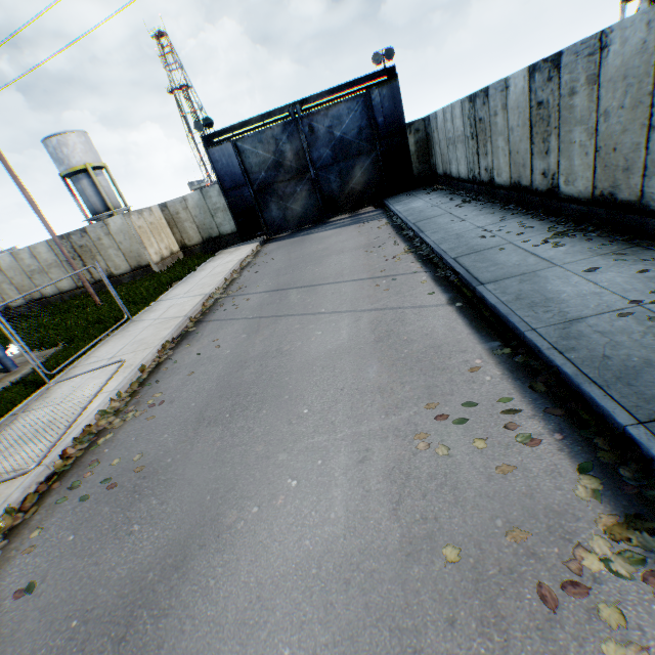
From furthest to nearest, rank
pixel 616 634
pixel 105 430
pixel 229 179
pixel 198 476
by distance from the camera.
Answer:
pixel 229 179
pixel 105 430
pixel 198 476
pixel 616 634

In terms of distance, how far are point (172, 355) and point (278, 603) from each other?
6709 millimetres

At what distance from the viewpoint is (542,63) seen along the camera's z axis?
7355 millimetres

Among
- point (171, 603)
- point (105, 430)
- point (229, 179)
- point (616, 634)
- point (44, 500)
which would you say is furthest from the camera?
point (229, 179)

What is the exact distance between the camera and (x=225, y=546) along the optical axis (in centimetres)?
334

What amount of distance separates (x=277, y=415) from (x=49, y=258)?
20.8 m

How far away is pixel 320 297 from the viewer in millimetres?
8773

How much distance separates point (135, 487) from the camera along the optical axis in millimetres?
4465

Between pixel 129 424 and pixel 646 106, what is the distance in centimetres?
1020

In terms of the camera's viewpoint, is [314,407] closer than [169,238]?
Yes

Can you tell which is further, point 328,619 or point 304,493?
point 304,493

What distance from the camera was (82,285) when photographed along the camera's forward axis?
19.2 meters

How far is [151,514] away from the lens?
398cm

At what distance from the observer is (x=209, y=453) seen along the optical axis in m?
4.62

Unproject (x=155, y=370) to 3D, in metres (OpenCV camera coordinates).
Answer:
(-4.07, 1.03, 7.72)

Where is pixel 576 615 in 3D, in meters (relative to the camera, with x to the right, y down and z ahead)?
(1.65, 1.91, 2.17)

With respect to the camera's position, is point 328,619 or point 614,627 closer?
point 614,627

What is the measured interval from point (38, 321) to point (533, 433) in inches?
827

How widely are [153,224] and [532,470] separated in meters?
21.5

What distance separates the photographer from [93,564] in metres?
3.60

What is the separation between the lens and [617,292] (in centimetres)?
479

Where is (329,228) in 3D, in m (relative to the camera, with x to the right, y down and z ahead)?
(0.08, -5.24, 17.39)

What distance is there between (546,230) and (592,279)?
2.96 meters
